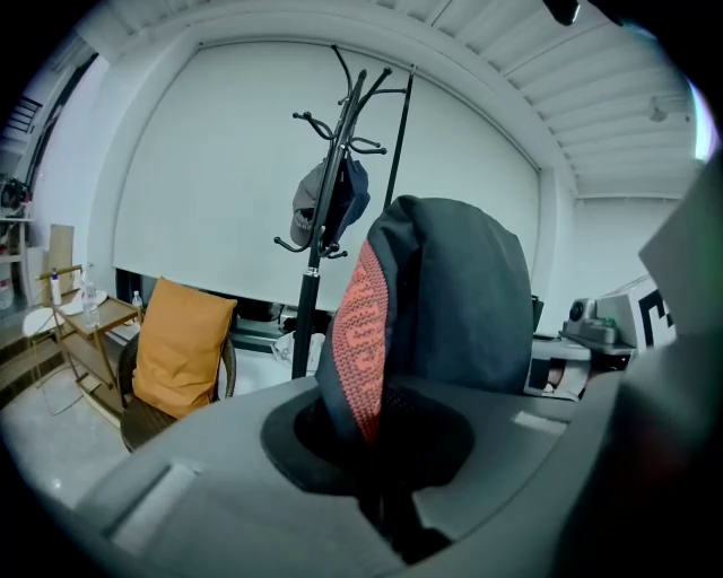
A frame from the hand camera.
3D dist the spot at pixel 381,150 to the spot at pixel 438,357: 54.6 cm
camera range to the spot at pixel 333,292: 86.6 cm
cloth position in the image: 446,305
